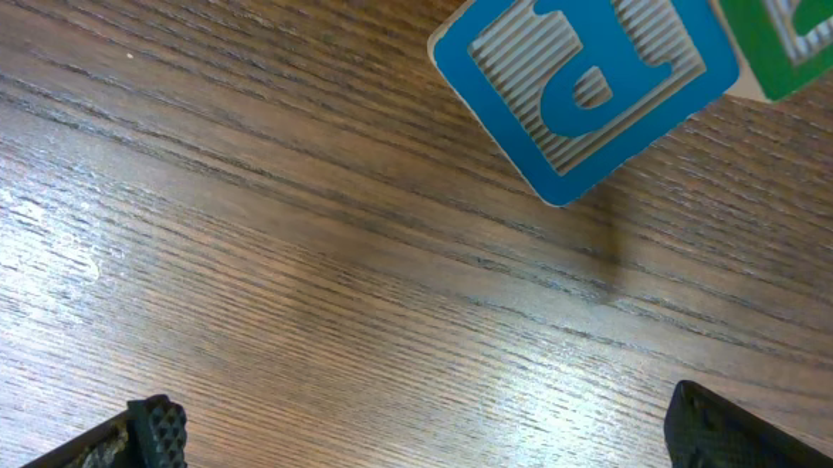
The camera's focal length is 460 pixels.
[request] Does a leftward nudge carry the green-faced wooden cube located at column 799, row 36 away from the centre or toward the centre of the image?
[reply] Toward the centre.
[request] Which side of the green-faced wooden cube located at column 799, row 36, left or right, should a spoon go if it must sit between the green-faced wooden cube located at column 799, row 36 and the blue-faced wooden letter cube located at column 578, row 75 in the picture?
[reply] Left.
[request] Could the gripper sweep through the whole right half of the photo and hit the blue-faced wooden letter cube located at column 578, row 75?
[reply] Yes.
